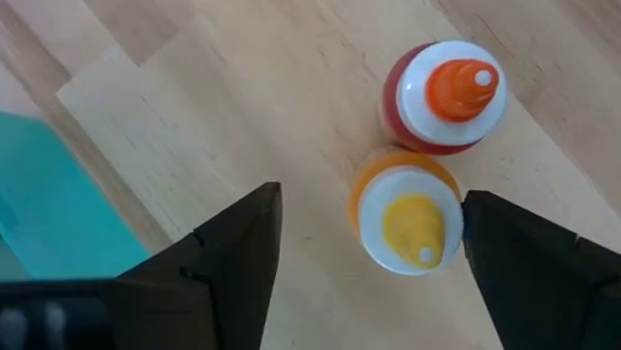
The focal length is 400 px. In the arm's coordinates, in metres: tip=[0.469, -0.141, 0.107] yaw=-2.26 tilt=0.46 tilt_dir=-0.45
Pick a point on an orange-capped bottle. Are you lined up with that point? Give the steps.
Orange-capped bottle: at (444, 96)
Where the gripper would land: (376, 202)
Offset right in the picture ≈ 0.017 m
Offset up in the picture ≈ 0.025 m
Picture right, in the arm's axes = (cos(yaw), sin(yaw)) = (cos(-2.26), sin(-2.26)) = (-0.636, -0.772)
Picture up, in the arm's axes = (-sin(yaw), cos(yaw)) = (0.772, -0.636)
Move = offset right × picture right + offset up × picture up = 0.017 × (-0.636, -0.772) + 0.025 × (0.772, -0.636) = (0.008, -0.029) m
Goal = tip + move = (0.469, -0.141) + (0.008, -0.029) = (0.477, -0.170) m
Distance to move = √(0.008² + (-0.029)²) = 0.030 m
Lined up (within 0.02 m)? 0.030 ≥ 0.02, so no
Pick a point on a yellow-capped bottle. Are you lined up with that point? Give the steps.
Yellow-capped bottle: at (405, 222)
Where the gripper would land: (376, 202)
Offset right in the picture ≈ 0.007 m
Offset up in the picture ≈ -0.003 m
Picture right, in the arm's axes = (cos(yaw), sin(yaw)) = (cos(-2.26), sin(-2.26)) = (-0.636, -0.772)
Picture up, in the arm's axes = (-sin(yaw), cos(yaw)) = (0.772, -0.636)
Move = offset right × picture right + offset up × picture up = 0.007 × (-0.636, -0.772) + (-0.003) × (0.772, -0.636) = (-0.007, -0.003) m
Goal = tip + move = (0.469, -0.141) + (-0.007, -0.003) = (0.462, -0.144) m
Distance to move = √((-0.007)² + (-0.003)²) = 0.008 m
Lined up (within 0.02 m)? 0.008 < 0.02, so yes
